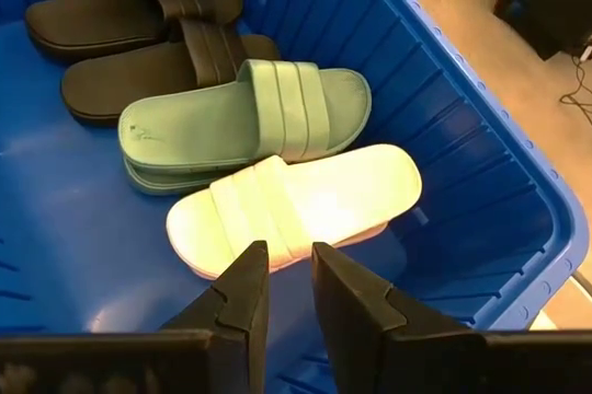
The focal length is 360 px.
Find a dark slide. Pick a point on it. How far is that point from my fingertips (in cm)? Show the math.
Where the fingertips would meet: pixel (299, 255), depth ≈ 10.9 cm
Dark slide: pixel (170, 67), depth ≈ 43.7 cm
Forward = object depth − fingertip depth = 43.7 − 10.9 = 32.8 cm
Right of the fingertips ≈ -12.5 cm
Down from the fingertips ≈ -17.5 cm
Straight-line distance = √(forward² + right² + down²) = √(32.8² + (-12.5)² + (-17.5)²) = 39.2 cm
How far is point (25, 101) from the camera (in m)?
0.409
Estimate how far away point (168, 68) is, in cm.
43.6
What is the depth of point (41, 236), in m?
0.368
